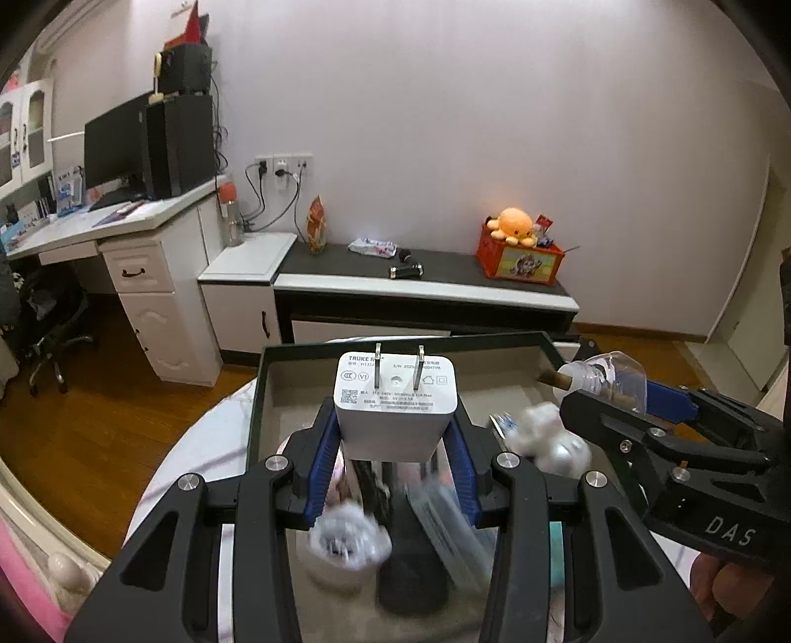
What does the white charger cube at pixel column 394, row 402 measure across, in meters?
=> Roughly 0.038 m.
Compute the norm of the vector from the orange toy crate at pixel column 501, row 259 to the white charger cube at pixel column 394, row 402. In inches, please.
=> My estimate is 45.4 in.
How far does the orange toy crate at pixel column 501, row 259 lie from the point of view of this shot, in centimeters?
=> Somewhere near 112.0 cm.
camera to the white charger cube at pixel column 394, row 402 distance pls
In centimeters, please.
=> 9.1 cm from the camera.
